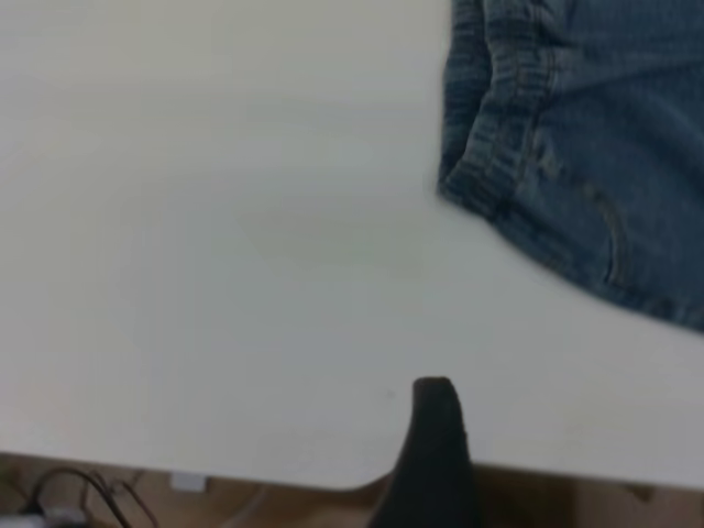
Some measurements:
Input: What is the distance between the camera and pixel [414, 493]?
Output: Around 8.8 centimeters.
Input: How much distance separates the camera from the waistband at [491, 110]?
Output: Around 45.3 centimeters.
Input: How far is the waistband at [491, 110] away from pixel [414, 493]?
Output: Roughly 39.8 centimeters in a straight line.
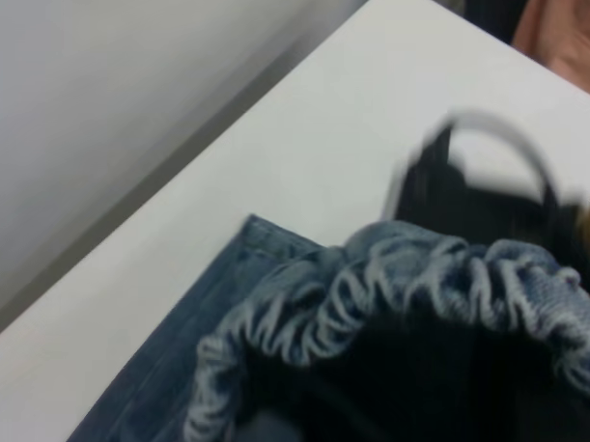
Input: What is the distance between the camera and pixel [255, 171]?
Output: Around 49.3 centimeters.
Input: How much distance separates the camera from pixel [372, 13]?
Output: Around 63.8 centimeters.
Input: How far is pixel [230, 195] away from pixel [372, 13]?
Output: Roughly 29.2 centimeters in a straight line.
